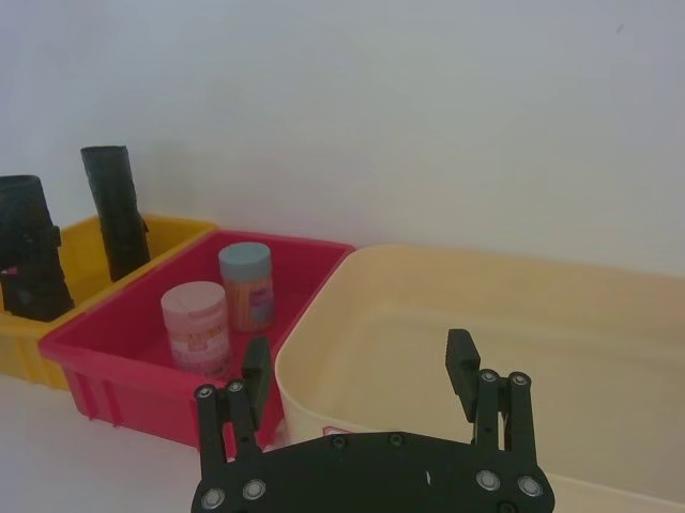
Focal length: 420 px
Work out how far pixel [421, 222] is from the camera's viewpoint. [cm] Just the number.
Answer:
43.3
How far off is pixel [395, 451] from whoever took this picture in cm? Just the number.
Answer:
10.9
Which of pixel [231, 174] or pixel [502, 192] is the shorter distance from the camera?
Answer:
pixel [502, 192]
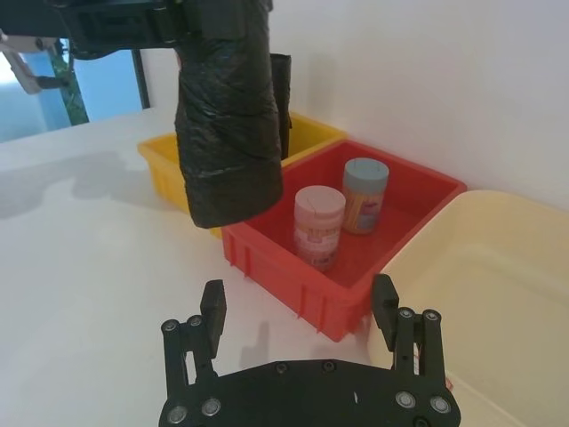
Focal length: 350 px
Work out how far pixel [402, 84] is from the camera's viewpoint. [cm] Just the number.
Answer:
41.9
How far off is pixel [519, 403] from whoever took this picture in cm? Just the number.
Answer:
26.7
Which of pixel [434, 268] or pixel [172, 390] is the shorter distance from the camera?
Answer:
pixel [172, 390]
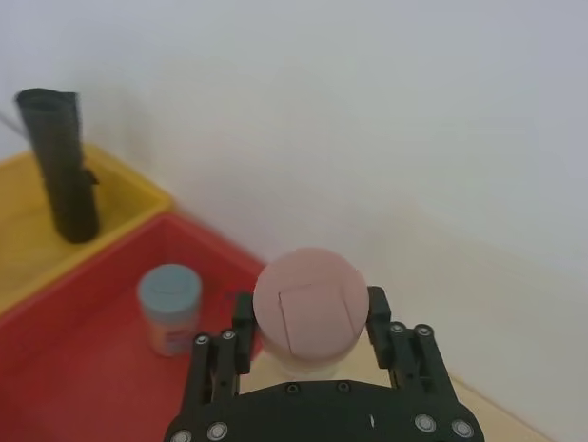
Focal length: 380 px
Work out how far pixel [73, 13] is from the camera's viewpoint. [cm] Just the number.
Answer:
35.7
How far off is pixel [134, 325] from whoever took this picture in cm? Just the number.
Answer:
35.9
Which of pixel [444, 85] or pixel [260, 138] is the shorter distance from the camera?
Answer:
pixel [444, 85]
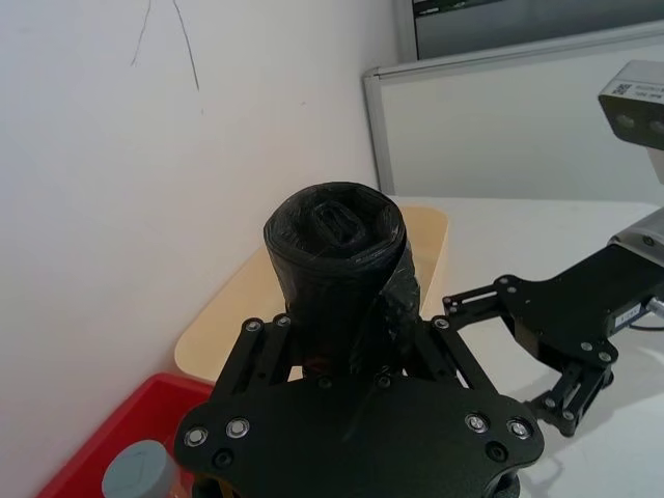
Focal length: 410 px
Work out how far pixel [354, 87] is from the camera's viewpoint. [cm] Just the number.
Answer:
81.8
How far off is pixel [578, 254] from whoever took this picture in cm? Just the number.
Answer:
57.4
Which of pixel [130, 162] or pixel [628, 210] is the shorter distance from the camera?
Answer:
pixel [130, 162]
